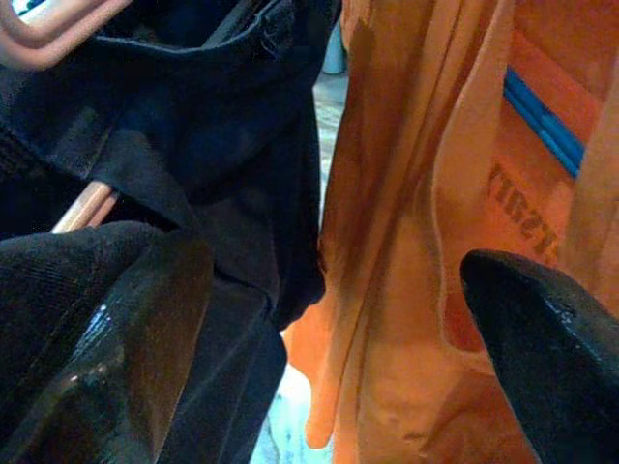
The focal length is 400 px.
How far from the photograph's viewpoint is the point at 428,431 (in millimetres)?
268

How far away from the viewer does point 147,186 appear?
4.75 inches

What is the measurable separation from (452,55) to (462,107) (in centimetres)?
2.6

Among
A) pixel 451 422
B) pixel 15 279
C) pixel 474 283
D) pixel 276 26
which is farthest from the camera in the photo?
pixel 451 422

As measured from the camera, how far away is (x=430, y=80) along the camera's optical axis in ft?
0.667

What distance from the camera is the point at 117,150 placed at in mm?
120

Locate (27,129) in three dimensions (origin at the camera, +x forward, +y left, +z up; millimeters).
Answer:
(106, 78, 28)

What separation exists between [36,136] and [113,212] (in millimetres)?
28

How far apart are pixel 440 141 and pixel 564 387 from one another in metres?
0.156

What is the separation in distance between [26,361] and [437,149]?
194 mm

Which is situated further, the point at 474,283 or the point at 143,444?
the point at 474,283

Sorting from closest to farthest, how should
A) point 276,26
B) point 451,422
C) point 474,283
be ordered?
point 474,283 < point 276,26 < point 451,422

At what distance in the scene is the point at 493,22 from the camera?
167 mm

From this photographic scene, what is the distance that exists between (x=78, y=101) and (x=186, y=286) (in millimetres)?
73

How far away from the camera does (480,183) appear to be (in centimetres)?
21.1

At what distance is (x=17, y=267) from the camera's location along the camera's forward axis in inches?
2.39

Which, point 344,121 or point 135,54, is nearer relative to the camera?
point 135,54

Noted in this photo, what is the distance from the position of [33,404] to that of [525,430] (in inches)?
3.35

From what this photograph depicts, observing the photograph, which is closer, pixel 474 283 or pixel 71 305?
pixel 71 305

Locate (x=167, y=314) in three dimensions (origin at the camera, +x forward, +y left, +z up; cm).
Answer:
(7.3, 2.7, -1.5)

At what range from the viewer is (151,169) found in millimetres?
125

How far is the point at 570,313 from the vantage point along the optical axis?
0.066 metres

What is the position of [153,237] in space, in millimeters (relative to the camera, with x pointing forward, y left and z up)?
(85, 35, -1)
